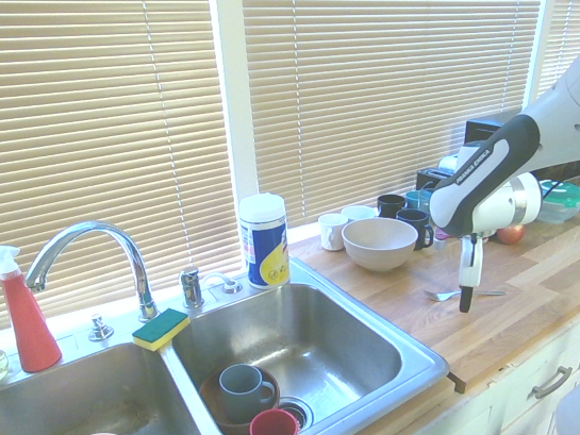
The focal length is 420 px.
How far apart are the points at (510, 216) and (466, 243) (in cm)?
12.9
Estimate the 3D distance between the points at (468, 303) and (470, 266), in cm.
12.5
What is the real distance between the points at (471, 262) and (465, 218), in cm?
13.8
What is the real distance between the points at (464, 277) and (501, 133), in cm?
31.8
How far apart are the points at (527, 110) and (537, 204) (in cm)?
20.2
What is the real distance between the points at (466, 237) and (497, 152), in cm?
28.2
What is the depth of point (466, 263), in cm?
76.8
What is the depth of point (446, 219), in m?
0.675
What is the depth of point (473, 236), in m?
0.775
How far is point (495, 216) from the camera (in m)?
0.666
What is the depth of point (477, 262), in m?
0.761
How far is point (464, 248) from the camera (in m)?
0.774
